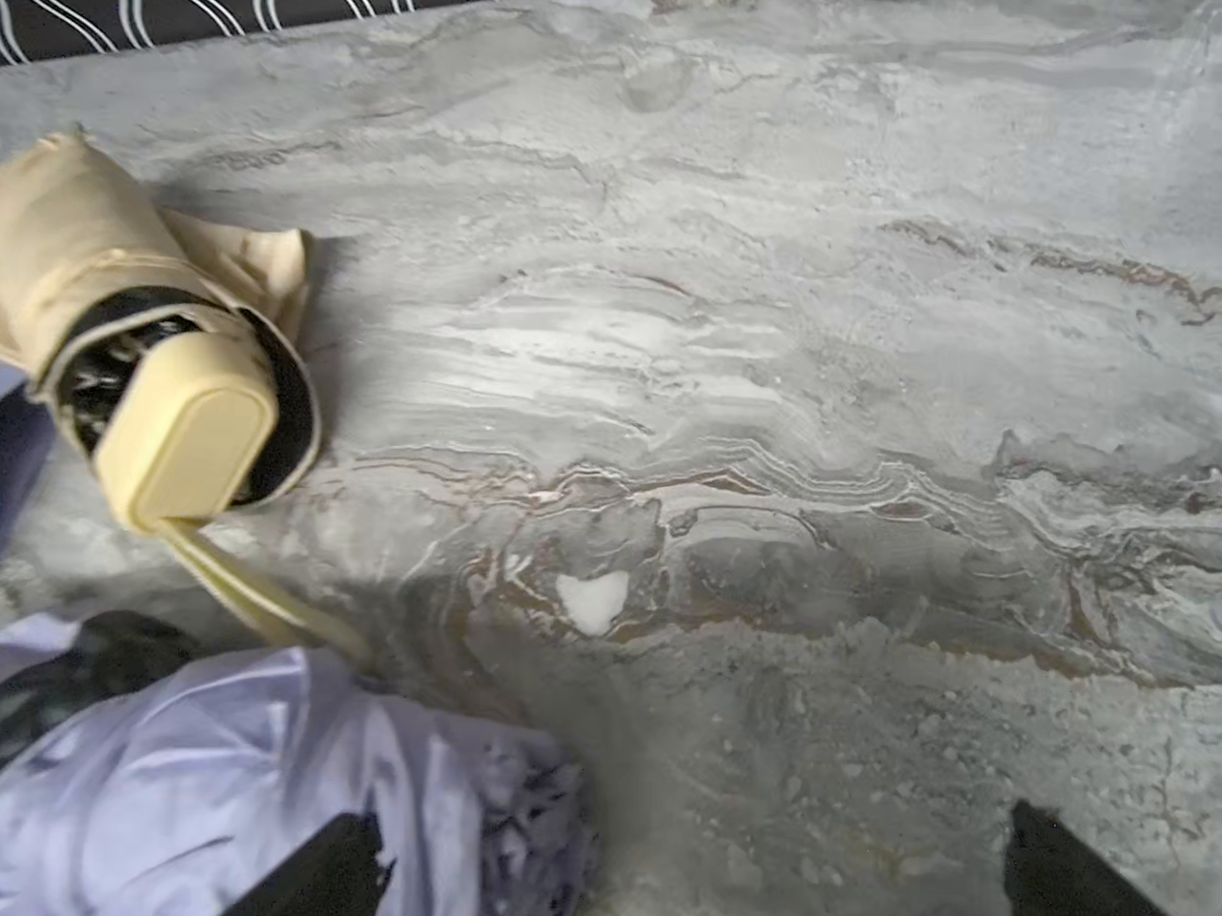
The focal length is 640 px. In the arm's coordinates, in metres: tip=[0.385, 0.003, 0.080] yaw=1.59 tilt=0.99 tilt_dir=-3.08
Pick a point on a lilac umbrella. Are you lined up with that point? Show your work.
Lilac umbrella: pixel (203, 779)
Going straight down, the gripper lands at: (720, 864)
Gap right in the picture ≈ -0.101 m
Gap up in the picture ≈ 0.013 m
Picture right, in the arm's axes = (cos(yaw), sin(yaw)) = (cos(1.59), sin(1.59)) = (-0.019, 1.000)
Picture up, in the arm's axes = (-sin(yaw), cos(yaw)) = (-1.000, -0.019)
Move = gap right · picture right + gap up · picture up = -0.101 · (-0.019, 1.000) + 0.013 · (-1.000, -0.019) = (-0.011, -0.101) m
Target = tip + move = (0.385, 0.003) + (-0.011, -0.101) = (0.374, -0.098) m
Distance to move = √((-0.011)² + (-0.101)²) = 0.102 m
Lined up (within 0.02 m)? 0.102 ≥ 0.02, so no
